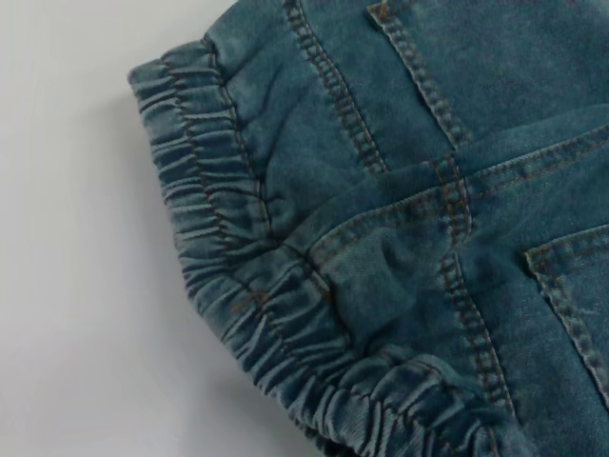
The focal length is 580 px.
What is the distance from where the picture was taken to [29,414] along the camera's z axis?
0.240 m

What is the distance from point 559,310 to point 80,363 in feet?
0.670

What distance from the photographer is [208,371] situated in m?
0.245

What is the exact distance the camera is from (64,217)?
0.269 meters

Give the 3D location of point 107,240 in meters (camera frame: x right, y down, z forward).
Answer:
(-0.087, 0.004, 0.265)

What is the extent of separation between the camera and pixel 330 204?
0.260m

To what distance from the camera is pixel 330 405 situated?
8.97 inches

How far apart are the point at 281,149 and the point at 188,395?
0.117 metres

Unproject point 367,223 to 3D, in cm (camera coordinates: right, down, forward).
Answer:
(3.0, -0.3, 25.2)

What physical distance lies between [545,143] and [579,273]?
6.0cm

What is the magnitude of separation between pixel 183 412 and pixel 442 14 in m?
0.231

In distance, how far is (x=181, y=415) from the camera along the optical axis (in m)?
0.239

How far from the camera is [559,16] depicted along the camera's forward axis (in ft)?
0.987

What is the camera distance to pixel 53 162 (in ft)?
0.913
